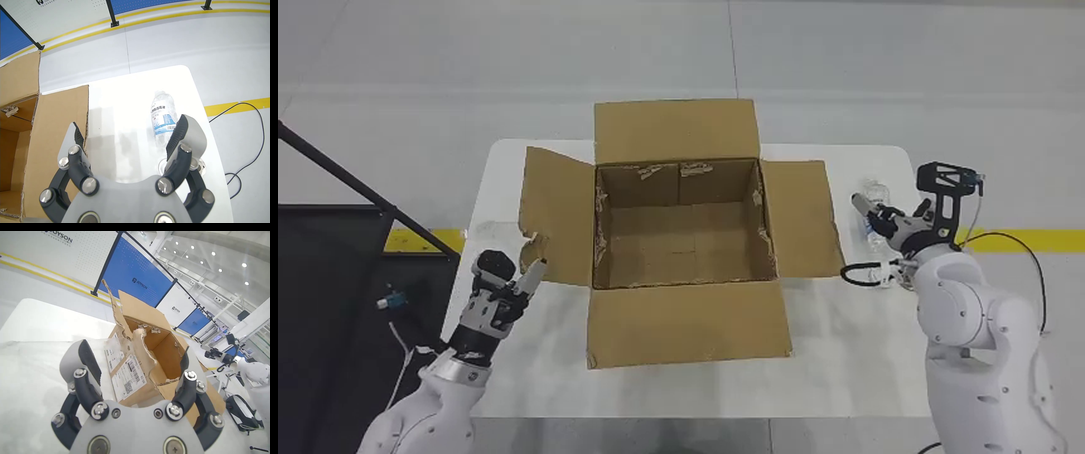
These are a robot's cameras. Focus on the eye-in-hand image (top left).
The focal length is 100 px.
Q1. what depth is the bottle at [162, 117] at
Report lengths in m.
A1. 0.255 metres.

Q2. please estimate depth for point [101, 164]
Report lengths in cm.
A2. 30.5 centimetres.

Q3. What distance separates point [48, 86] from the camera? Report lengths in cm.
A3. 134.6 centimetres.

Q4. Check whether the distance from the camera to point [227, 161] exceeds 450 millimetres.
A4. Yes.

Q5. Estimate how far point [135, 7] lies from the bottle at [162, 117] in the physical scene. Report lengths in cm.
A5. 201.5 centimetres.

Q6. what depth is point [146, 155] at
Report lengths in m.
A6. 0.292 metres.

